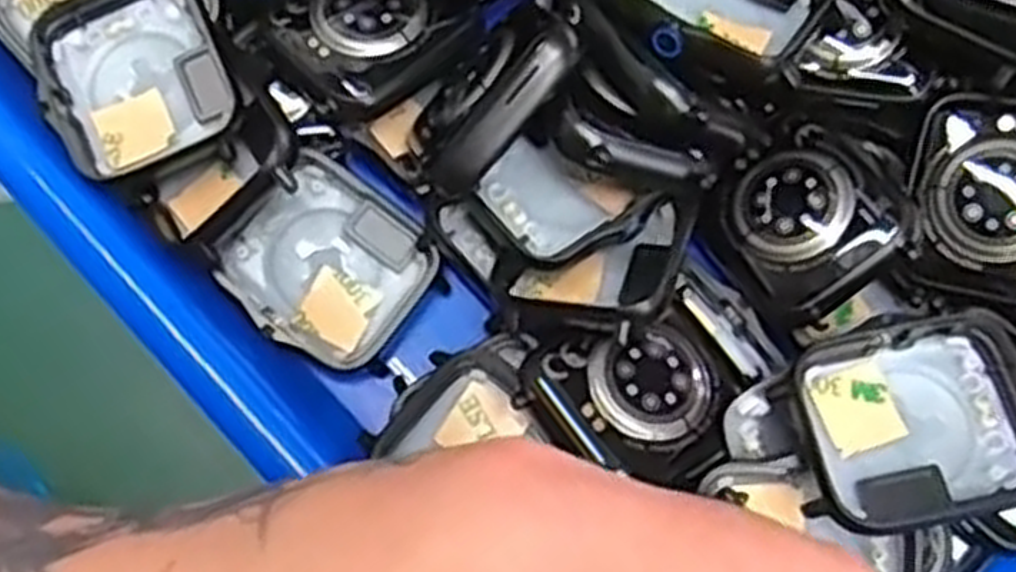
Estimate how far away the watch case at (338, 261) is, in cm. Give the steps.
Edges: (248, 204), (403, 324)
True size ≈ 4.3 cm
Size in the image = √((403 - 248)² + (324 - 204)²) = 196 px
Focal length ≈ 1110 px
Depth = focal length · true size / size in the image = 1110 · 4.3 / 196 = 24.4 cm
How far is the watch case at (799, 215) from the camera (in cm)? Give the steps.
Edges: (737, 276), (893, 158)
True size ≈ 4.1 cm
Size in the image = √((893 - 737)² + (276 - 158)²) = 196 px
Depth = focal length · true size / size in the image = 1110 · 4.1 / 196 = 23.2 cm
